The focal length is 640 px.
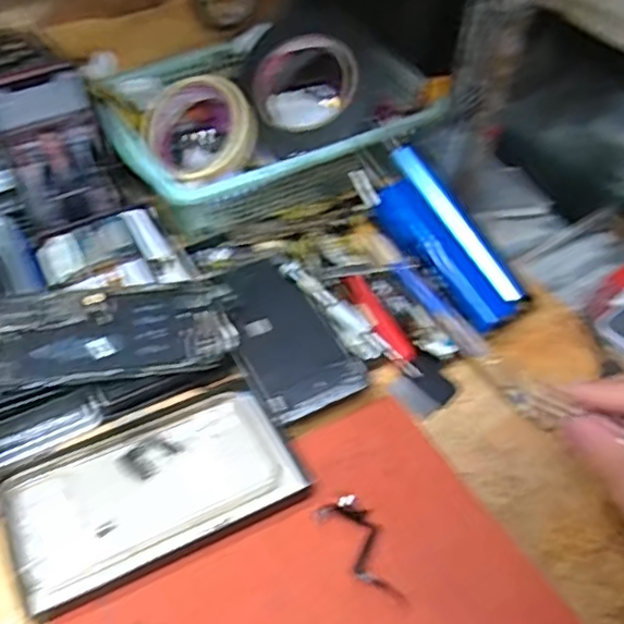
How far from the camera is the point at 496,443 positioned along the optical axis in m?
0.43

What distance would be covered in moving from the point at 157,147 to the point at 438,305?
0.28 meters

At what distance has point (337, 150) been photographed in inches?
20.67

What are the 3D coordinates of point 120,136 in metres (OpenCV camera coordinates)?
(-0.155, -0.141, 0.520)

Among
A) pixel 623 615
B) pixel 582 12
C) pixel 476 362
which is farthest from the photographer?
pixel 476 362

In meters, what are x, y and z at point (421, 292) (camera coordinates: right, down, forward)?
(0.081, -0.014, 0.482)

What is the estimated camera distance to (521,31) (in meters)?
0.44

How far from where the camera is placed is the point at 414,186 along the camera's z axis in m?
0.52

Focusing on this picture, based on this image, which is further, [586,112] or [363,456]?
[586,112]

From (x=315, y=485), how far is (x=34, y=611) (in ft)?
0.57

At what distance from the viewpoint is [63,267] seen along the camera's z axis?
1.575 feet

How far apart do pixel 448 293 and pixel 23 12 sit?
1.275 ft

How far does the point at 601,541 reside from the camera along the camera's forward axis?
0.39 meters

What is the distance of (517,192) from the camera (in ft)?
2.32

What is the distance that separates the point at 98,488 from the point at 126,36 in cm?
38.5

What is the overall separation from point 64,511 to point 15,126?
269mm

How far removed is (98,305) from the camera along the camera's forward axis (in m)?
0.44

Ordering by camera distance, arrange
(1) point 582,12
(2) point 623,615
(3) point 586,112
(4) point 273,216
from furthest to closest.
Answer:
(3) point 586,112, (4) point 273,216, (1) point 582,12, (2) point 623,615

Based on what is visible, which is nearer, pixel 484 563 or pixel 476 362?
pixel 484 563

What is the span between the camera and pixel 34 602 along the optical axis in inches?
13.52

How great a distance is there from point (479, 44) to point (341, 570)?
349 mm

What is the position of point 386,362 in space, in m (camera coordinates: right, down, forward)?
(0.053, 0.036, 0.458)

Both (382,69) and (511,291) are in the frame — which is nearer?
(511,291)
